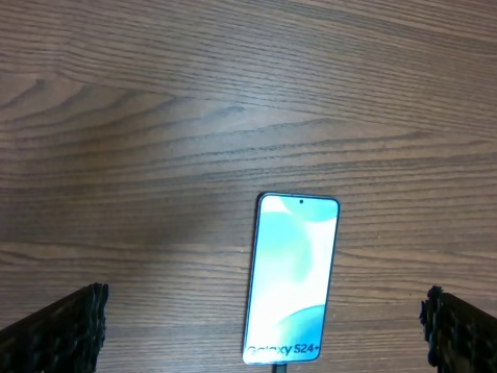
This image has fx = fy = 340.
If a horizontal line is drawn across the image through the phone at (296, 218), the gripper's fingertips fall below it.
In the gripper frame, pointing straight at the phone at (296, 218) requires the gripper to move down.
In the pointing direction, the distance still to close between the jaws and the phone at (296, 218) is 185 millimetres.
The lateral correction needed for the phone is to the right.
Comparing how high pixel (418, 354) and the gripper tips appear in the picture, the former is lower.
